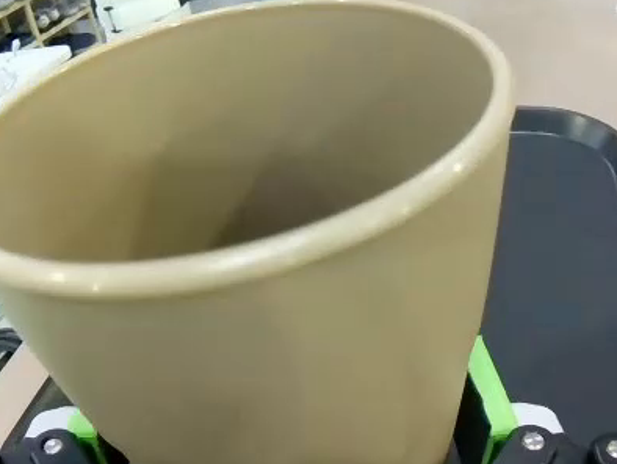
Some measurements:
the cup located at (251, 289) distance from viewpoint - 0.05 metres.
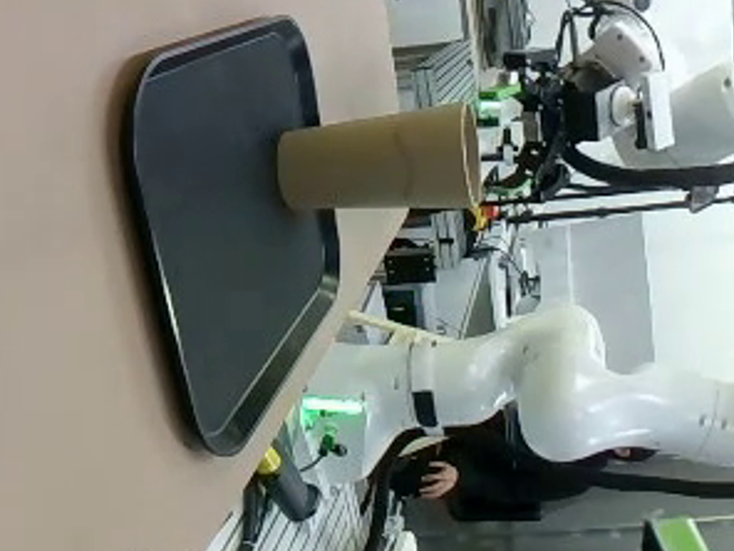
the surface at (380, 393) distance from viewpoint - 1.11 metres.
